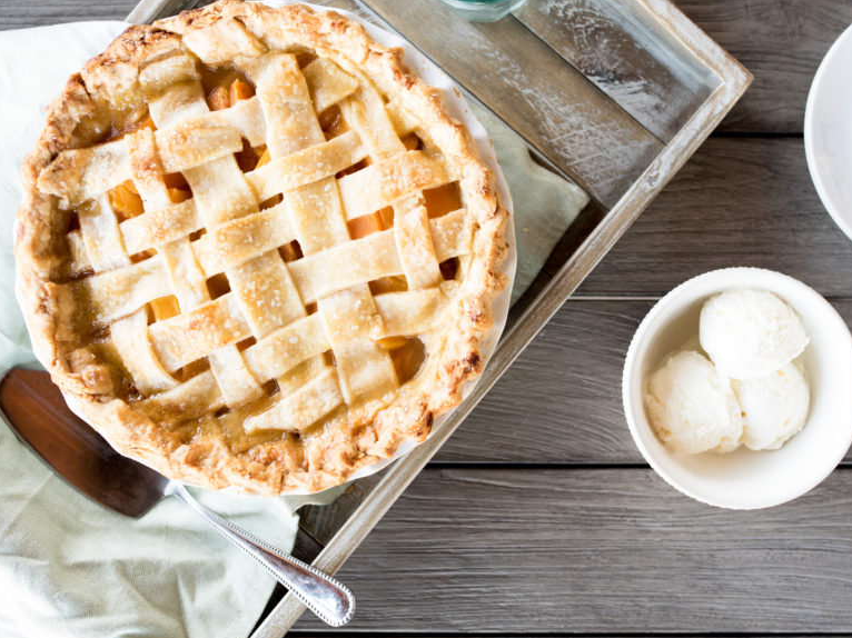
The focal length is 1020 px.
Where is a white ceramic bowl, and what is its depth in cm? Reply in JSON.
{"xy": [746, 464], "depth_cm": 56.1}
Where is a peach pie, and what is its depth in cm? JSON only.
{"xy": [258, 249], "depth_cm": 48.8}
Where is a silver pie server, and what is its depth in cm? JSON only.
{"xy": [139, 485], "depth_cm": 54.9}
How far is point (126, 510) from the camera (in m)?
0.55
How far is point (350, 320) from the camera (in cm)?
48.7
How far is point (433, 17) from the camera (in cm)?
57.8
